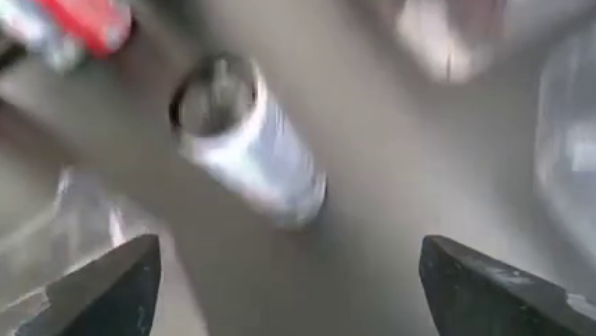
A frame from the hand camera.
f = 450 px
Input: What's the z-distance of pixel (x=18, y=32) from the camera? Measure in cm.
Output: 45.9
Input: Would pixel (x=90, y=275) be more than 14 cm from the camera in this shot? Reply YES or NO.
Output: NO
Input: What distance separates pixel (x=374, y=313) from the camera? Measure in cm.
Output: 33.0
